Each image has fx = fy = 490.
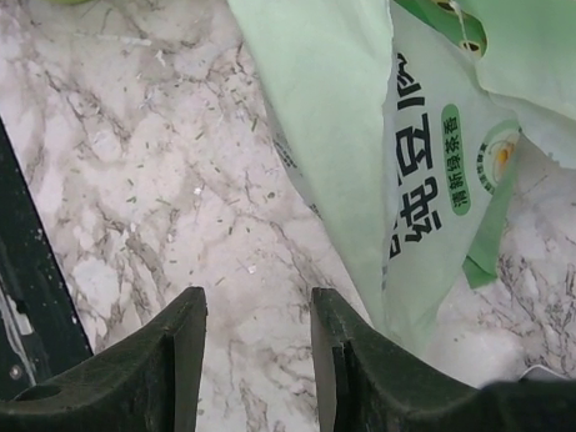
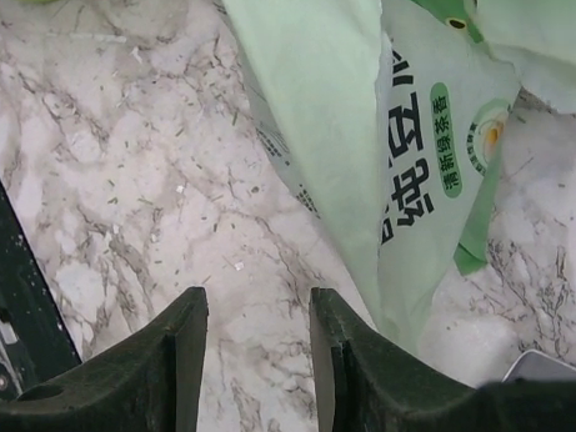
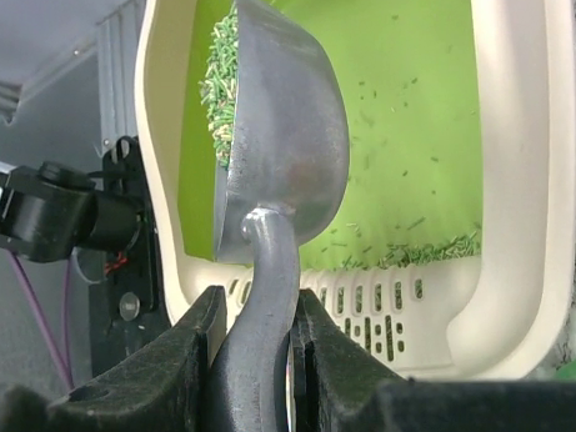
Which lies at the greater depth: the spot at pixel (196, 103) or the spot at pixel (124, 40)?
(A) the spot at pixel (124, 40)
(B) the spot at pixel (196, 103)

(A) the spot at pixel (124, 40)

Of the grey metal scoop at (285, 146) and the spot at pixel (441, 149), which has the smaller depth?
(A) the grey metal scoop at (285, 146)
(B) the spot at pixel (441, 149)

(A) the grey metal scoop at (285, 146)

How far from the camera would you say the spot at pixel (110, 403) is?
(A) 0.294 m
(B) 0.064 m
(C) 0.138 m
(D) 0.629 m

(B) 0.064 m

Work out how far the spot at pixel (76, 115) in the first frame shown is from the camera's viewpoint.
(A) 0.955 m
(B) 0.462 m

(B) 0.462 m

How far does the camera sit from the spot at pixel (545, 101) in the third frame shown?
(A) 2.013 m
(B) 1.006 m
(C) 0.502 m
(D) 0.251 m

(D) 0.251 m

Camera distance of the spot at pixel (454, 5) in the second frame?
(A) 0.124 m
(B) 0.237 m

(B) 0.237 m

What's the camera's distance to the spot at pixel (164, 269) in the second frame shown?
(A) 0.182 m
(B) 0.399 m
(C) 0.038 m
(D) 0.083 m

(B) 0.399 m

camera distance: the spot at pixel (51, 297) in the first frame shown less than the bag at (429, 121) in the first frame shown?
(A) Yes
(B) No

(B) No

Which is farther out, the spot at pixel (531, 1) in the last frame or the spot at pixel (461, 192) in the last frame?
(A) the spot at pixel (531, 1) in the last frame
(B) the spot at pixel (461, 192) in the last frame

(B) the spot at pixel (461, 192) in the last frame

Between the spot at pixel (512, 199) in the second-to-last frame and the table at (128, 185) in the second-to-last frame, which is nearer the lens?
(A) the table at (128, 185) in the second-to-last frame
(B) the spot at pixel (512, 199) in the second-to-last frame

(B) the spot at pixel (512, 199) in the second-to-last frame

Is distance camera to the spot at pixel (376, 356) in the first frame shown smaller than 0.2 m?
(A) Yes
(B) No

(A) Yes

